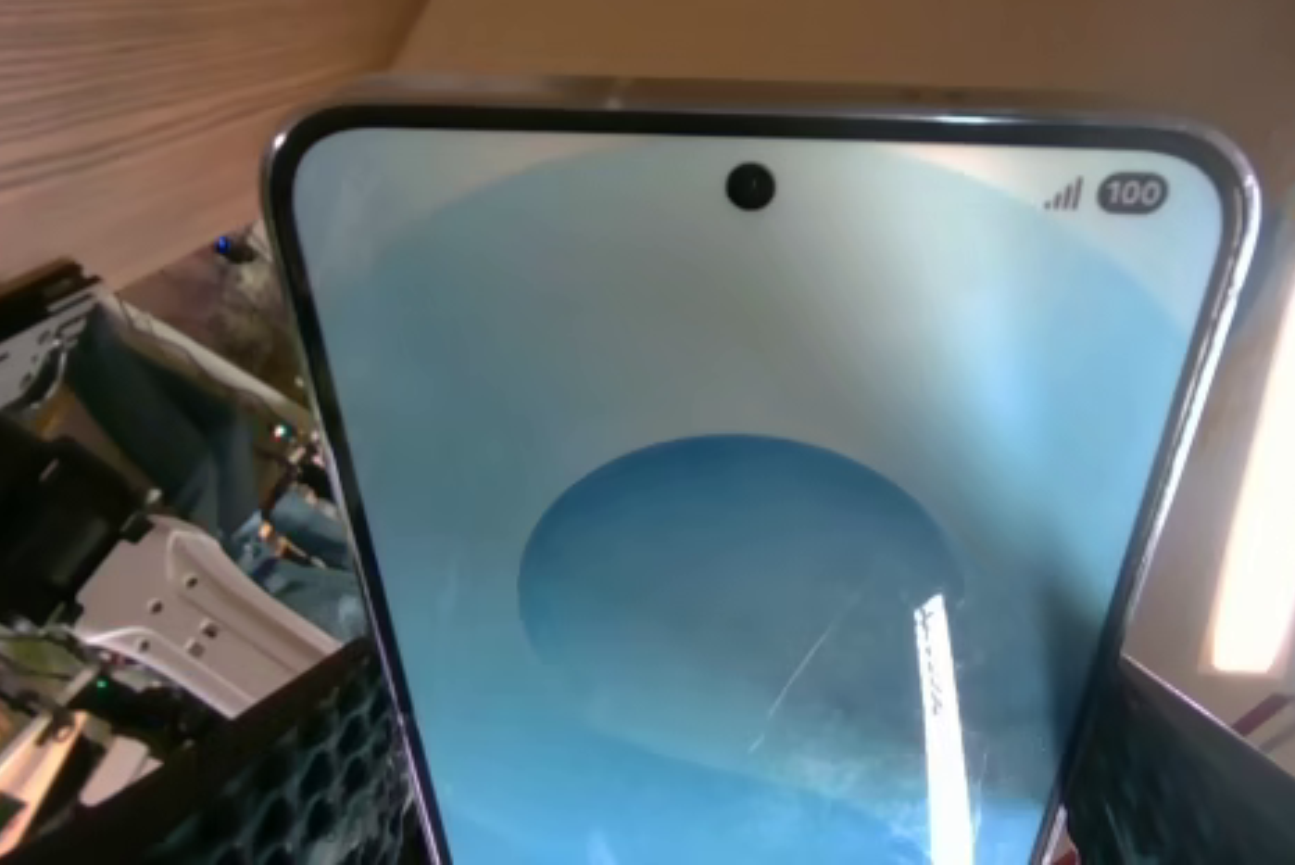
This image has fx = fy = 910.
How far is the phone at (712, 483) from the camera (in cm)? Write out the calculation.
Actual span ≈ 7.0 cm
Edges: (340, 483), (1171, 483)
Span in pixels = 1171 - 340 = 831 px
Distance = focal length * actual span / span in pixels = 910 * 7.0 / 831 = 7.7 cm
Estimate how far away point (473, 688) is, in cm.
8.6
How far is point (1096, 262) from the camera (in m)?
0.066
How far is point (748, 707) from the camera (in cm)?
8.6
